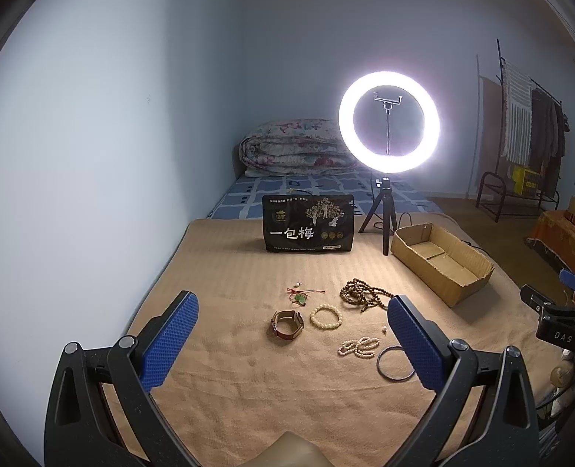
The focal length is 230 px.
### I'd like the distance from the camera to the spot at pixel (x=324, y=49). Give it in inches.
49.8

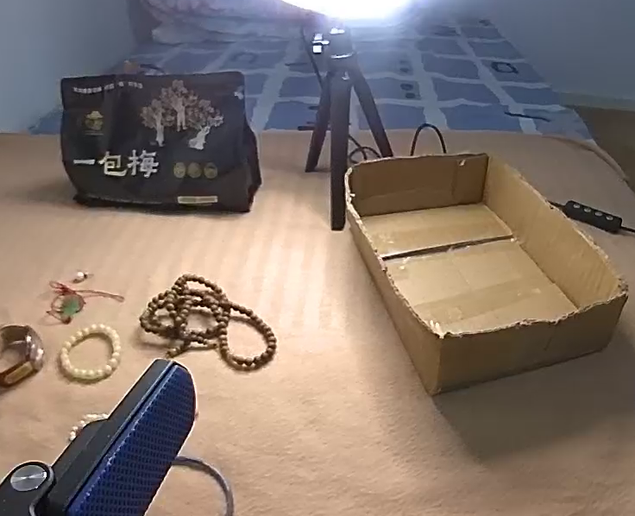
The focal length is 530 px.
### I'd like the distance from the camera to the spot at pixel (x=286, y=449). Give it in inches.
13.4

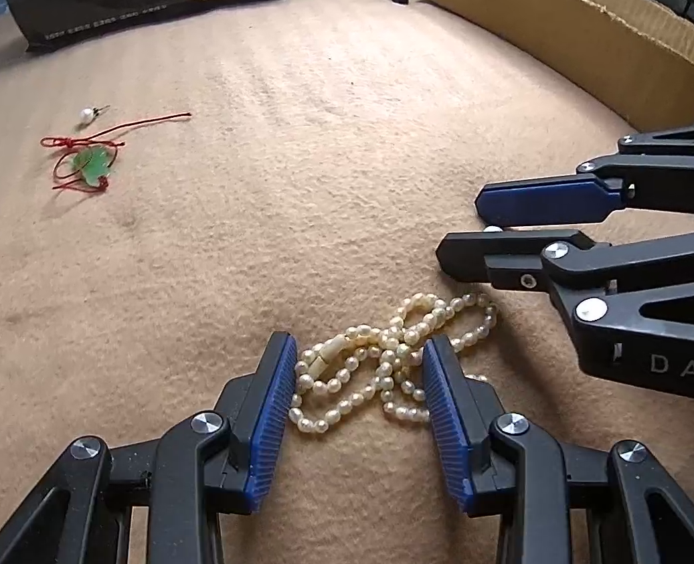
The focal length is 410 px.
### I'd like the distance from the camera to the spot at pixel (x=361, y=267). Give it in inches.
5.6

